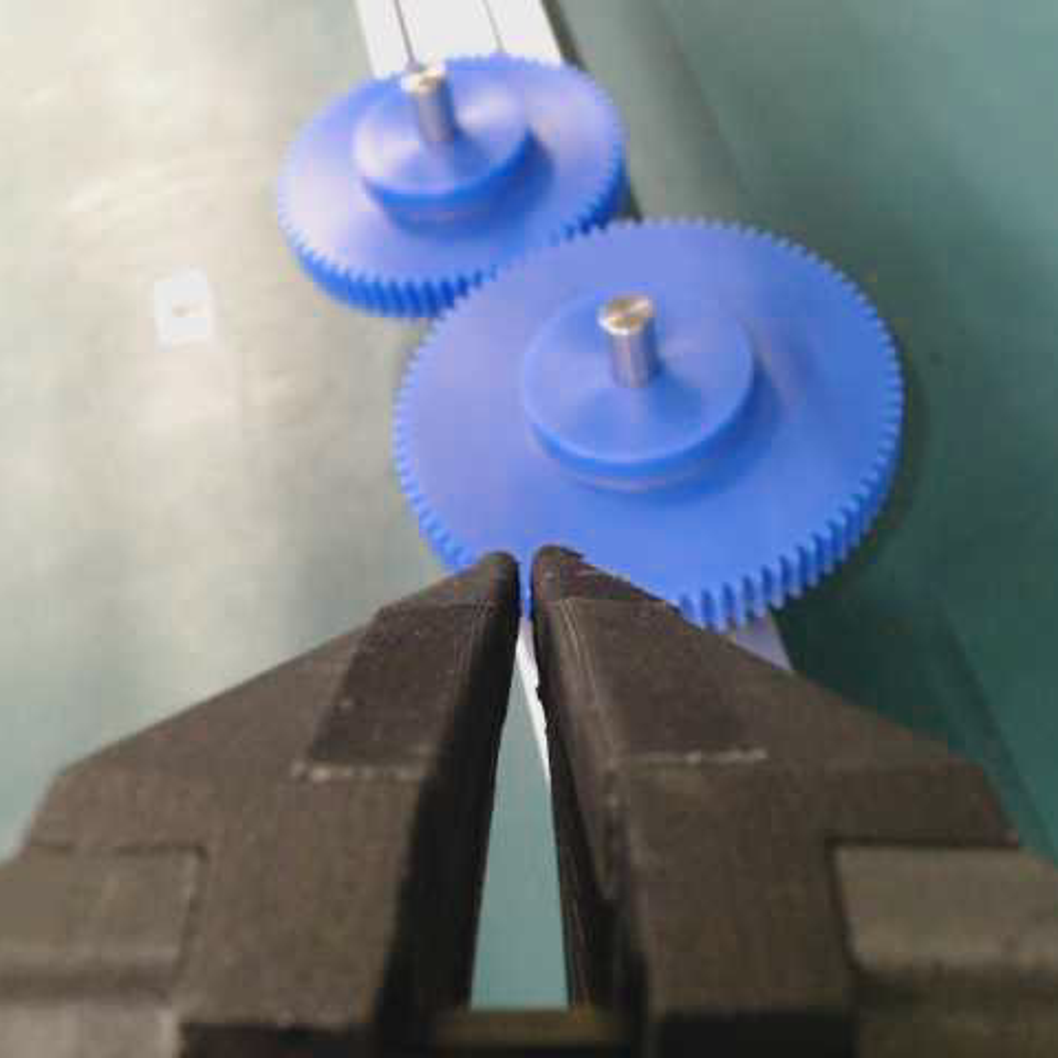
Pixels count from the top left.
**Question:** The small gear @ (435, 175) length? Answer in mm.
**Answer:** 99 mm

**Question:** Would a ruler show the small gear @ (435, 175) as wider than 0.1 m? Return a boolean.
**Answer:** False

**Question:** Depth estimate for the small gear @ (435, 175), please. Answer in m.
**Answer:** 0.383 m

